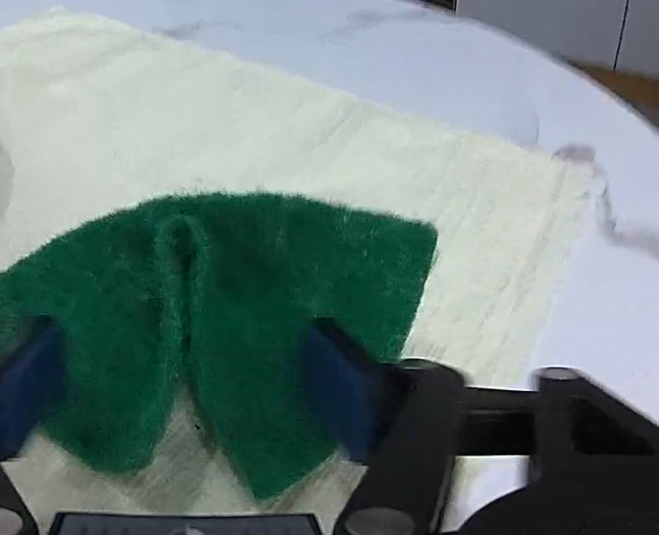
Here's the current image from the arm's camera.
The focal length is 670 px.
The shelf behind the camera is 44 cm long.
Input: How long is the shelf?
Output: 44 cm
Input: Between pixel (444, 317) and pixel (487, 418), how far is it? [metres]
Output: Approx. 0.146 m
Input: Quick check: how far is the cream towel at (285, 123) from pixel (627, 139)? [metres]
Output: Approx. 0.170 m
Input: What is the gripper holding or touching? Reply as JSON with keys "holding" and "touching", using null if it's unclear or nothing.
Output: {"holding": null, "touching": null}
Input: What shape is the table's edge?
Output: The visible edge of the table is curved.
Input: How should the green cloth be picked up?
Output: Pinch the raised fold near its middle gently between the fingers and lift it slowly.
